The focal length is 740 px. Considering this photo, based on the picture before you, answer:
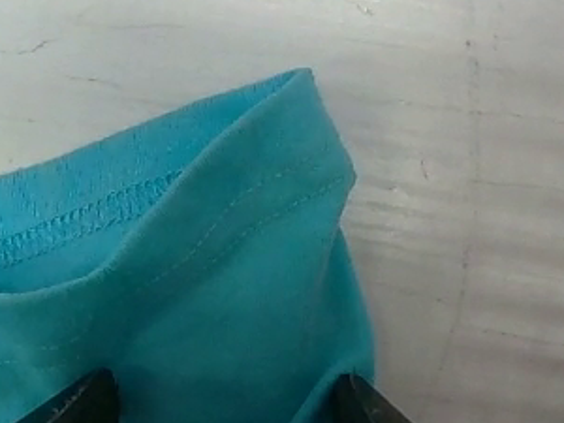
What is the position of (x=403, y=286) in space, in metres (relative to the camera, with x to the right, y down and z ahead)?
(0.024, 0.015, 0.146)

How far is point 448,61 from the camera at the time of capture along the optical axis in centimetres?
14.6

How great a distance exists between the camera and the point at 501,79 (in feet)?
0.479

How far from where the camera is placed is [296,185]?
0.136 meters

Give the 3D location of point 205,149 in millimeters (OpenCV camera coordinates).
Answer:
(-14, -11, 134)

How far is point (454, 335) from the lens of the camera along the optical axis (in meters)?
0.146

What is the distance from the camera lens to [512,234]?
0.146 m

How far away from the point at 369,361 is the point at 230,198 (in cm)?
4.2

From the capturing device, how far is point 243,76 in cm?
14.6

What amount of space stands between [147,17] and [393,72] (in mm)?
48

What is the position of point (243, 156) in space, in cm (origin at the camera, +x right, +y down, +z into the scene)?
(-0.7, -0.9, 13.4)

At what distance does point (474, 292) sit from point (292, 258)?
0.125 feet

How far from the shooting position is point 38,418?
0.111 metres

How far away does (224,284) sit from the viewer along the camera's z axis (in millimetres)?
138

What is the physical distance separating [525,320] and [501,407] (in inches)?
0.72

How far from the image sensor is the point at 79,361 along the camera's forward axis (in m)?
0.142

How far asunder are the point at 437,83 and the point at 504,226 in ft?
0.100

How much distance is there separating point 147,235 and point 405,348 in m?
0.056
